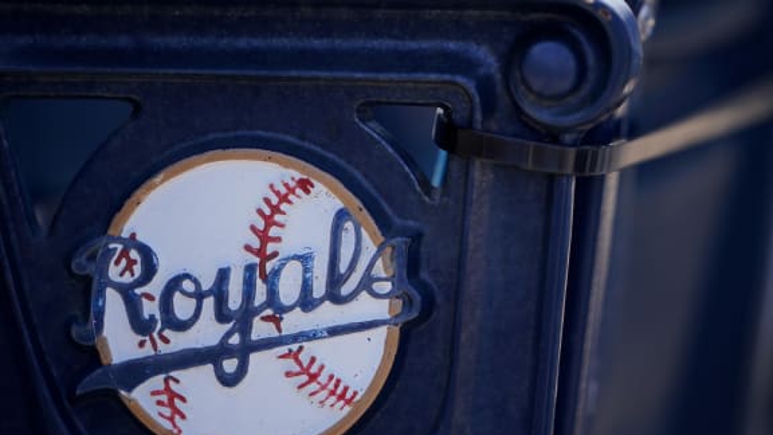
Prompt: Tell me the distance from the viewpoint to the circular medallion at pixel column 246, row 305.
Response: about 25.1 in

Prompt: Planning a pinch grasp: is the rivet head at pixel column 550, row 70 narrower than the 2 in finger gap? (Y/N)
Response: Y

